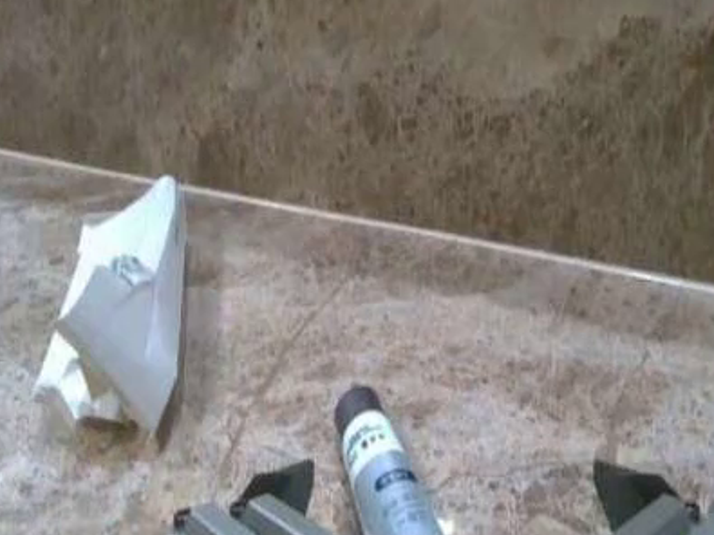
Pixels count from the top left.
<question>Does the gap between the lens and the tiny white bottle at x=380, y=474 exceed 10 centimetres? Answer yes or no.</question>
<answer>Yes</answer>
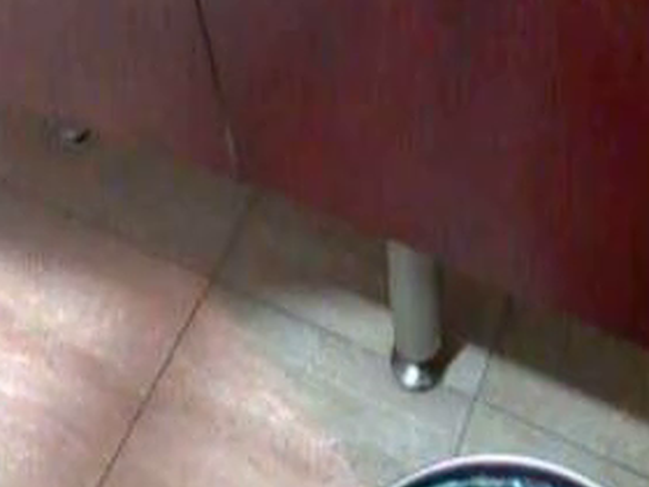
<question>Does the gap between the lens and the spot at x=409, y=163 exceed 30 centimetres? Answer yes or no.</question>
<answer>Yes</answer>
